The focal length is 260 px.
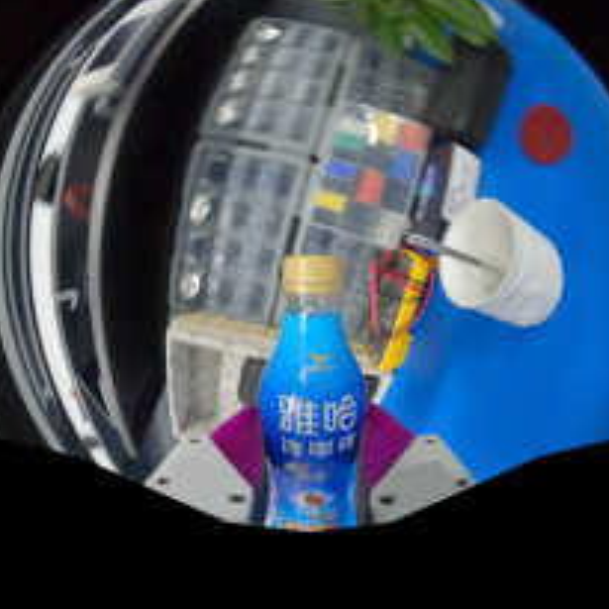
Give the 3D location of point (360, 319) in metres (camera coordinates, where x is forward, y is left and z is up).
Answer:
(0.442, -0.097, -0.026)

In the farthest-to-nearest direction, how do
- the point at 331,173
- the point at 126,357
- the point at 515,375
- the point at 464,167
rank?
the point at 126,357 > the point at 331,173 > the point at 464,167 > the point at 515,375

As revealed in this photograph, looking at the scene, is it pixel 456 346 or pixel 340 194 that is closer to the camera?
pixel 456 346

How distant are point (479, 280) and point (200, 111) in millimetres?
549

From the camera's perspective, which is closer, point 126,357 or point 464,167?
point 464,167

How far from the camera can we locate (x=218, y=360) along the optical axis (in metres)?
0.436

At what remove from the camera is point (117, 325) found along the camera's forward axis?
1.040 ft

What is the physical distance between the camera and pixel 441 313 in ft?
1.008

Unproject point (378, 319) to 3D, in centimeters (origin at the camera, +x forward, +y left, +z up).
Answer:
(37.8, -11.1, -2.3)

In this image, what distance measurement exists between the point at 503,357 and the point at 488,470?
0.116 m

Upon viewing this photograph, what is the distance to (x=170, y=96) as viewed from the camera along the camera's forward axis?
0.794ft

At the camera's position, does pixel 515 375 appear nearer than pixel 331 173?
Yes

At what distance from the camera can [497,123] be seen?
191 mm

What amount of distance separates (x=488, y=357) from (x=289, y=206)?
33.0 centimetres

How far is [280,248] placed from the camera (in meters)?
0.391

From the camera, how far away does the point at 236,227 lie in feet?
1.217

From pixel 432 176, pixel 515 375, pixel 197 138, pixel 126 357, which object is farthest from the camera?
pixel 197 138

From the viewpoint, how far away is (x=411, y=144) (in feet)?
0.923

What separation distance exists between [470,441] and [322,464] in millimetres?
202

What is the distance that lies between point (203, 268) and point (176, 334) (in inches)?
4.59

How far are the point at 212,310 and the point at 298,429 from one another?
35.2 centimetres

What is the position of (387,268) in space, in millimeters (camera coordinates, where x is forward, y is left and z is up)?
(363, -121, 51)

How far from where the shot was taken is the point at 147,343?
1.523ft
